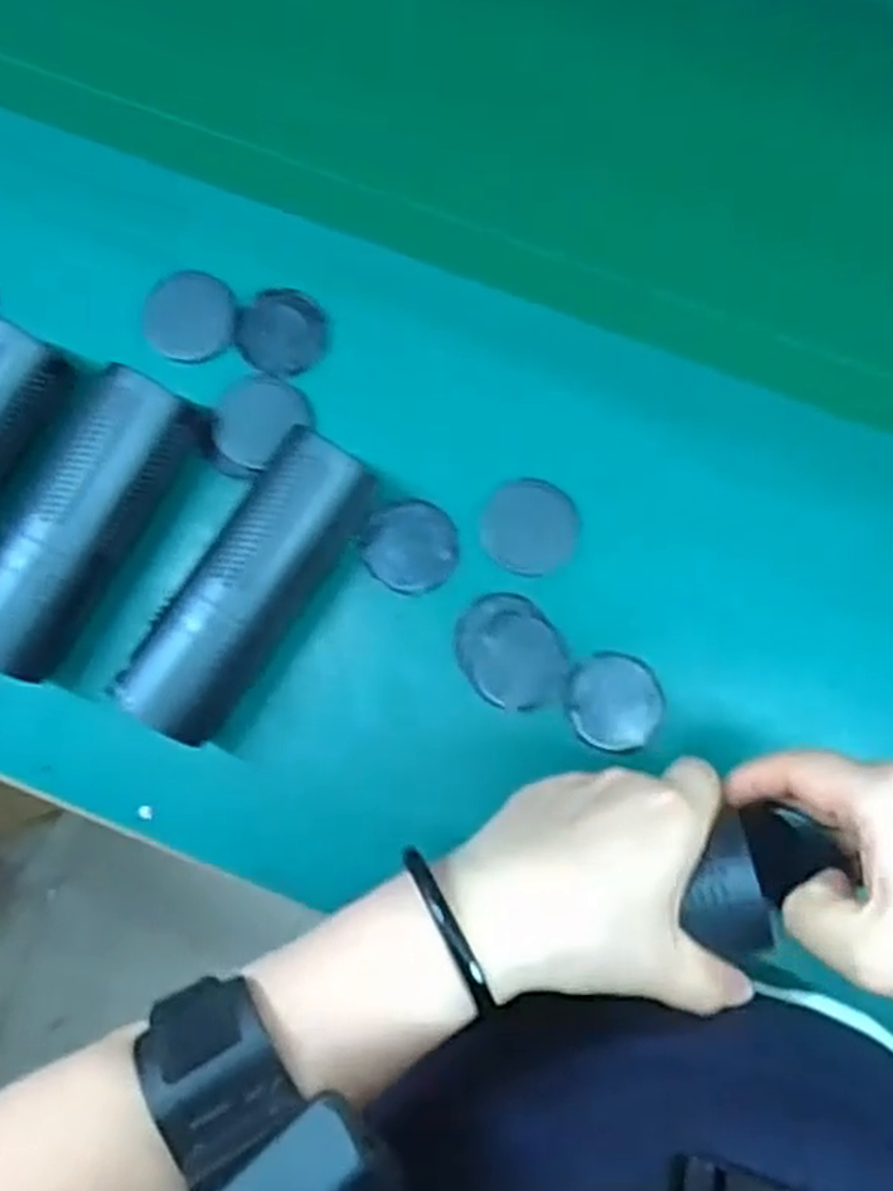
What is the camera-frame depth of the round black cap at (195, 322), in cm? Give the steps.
Opposite edges: (142, 317), (236, 317)
True size across the view ≈ 5.2 cm
Size in the image = 236 − 142 = 94 px
Focal length ≈ 970 px
Distance = focal length × true size / size in the image = 970 × 5.2 / 94 = 53.7 cm
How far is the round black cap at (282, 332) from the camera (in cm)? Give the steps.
Opposite edges: (234, 332), (330, 332)
True size across the view ≈ 5.3 cm
Size in the image = 330 − 234 = 96 px
Distance = focal length × true size / size in the image = 970 × 5.3 / 96 = 53.6 cm
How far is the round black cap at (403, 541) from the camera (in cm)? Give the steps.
Opposite edges: (360, 547), (459, 547)
True size across the view ≈ 5.4 cm
Size in the image = 459 − 360 = 99 px
Distance = focal length × true size / size in the image = 970 × 5.4 / 99 = 52.9 cm
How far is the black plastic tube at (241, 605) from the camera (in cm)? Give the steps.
Opposite edges: (346, 451), (148, 727)
True size across the view ≈ 17.4 cm
Size in the image = √((346 − 148)² + (727 − 451)²) = 340 px
Distance = focal length × true size / size in the image = 970 × 17.4 / 340 = 49.6 cm
